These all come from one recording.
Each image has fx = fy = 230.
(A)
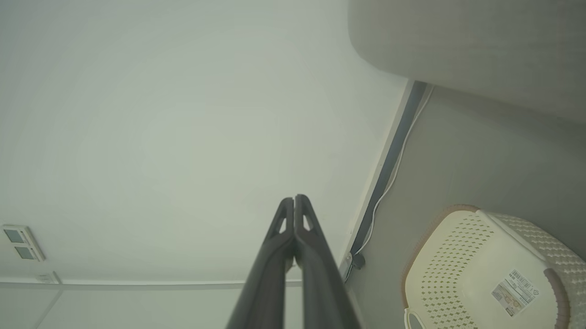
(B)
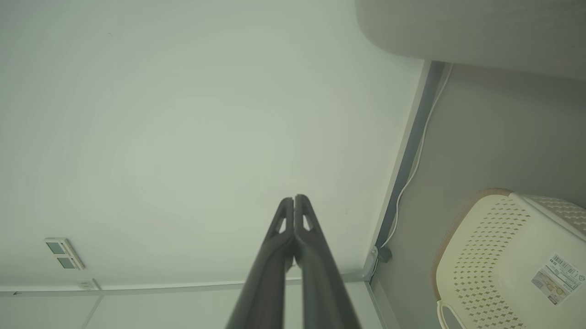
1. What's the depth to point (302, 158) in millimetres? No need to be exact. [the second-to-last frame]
789
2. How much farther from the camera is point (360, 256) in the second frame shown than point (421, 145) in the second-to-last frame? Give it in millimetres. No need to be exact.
363
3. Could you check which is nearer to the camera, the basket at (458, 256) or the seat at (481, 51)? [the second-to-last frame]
seat
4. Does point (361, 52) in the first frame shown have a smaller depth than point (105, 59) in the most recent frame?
Yes.
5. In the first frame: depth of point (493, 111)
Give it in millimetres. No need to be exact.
490
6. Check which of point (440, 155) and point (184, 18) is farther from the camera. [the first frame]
point (440, 155)
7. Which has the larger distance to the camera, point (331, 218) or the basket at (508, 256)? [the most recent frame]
point (331, 218)
